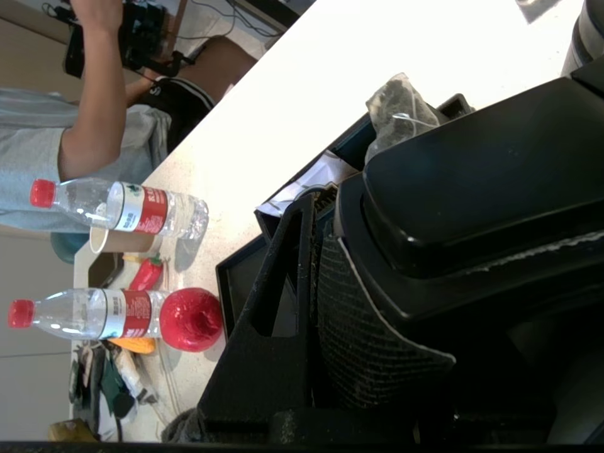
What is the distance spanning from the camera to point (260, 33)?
4.664 feet

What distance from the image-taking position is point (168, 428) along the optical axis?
54.6cm

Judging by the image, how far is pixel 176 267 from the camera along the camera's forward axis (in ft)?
2.126

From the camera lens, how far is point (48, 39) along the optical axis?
2681 mm

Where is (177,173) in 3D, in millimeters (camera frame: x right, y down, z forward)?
(-204, -86, 686)

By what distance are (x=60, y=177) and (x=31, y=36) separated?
231.2 cm

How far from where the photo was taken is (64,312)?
49.6cm

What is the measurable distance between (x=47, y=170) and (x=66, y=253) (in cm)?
40.3

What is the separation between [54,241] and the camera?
1250 mm

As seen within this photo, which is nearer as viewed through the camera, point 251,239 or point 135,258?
point 251,239

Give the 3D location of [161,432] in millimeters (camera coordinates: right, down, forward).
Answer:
(-205, 302, 602)

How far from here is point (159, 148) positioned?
45.31 inches

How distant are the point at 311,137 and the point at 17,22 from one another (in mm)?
2979

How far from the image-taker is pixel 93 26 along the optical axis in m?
0.790

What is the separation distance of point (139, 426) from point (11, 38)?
108.63 inches

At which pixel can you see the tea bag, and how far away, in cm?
(399, 111), 24.1 cm

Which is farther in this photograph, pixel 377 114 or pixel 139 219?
pixel 139 219

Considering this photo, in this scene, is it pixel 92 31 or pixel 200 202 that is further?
pixel 92 31
